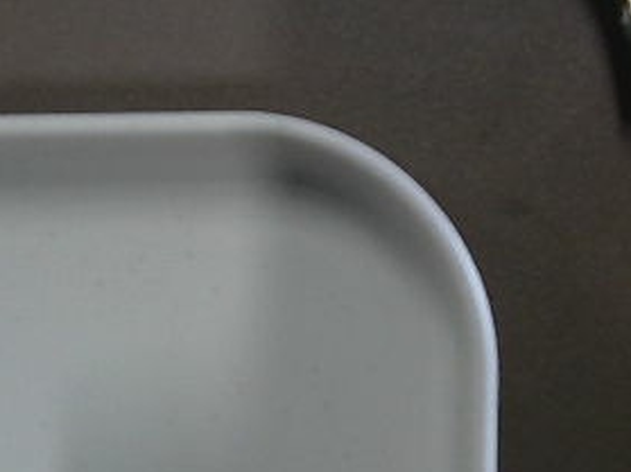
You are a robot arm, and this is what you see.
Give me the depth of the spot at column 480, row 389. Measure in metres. 0.147 metres
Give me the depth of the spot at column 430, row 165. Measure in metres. 0.150 metres
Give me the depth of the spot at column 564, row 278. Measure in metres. 0.147 metres
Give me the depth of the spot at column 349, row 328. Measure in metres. 0.152 metres
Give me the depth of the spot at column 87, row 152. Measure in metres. 0.156 metres
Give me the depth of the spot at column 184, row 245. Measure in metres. 0.155 metres
